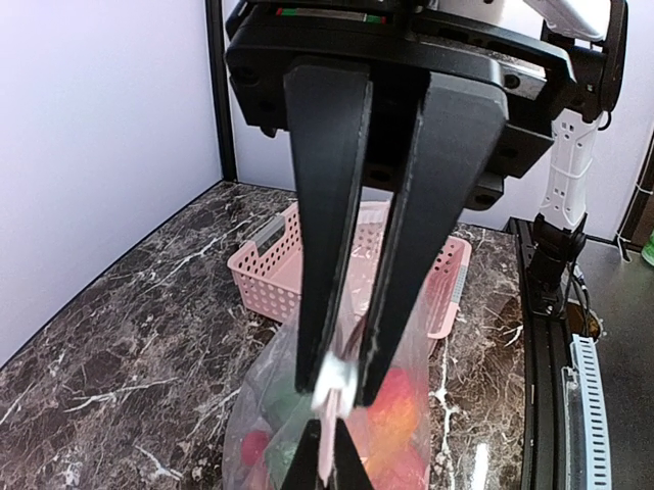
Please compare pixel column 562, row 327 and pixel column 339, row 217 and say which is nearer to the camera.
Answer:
pixel column 339, row 217
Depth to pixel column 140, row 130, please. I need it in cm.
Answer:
62.0
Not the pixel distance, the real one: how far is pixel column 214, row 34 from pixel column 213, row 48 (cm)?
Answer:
3.7
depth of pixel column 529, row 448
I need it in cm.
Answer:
30.2
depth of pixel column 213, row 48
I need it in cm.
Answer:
73.8
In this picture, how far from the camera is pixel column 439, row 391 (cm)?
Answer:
38.1
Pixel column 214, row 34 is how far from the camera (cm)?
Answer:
71.7
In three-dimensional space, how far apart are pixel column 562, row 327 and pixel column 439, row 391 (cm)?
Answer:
25.3
